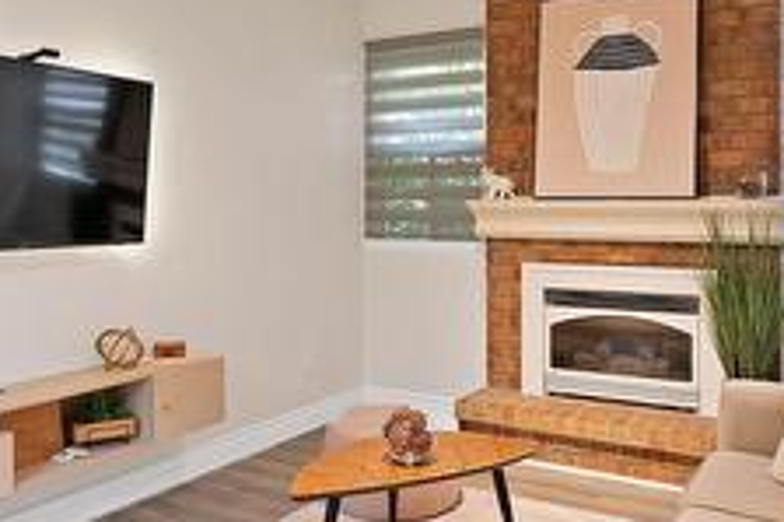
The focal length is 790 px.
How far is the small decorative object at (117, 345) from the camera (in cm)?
347.1
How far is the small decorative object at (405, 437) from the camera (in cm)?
250.6
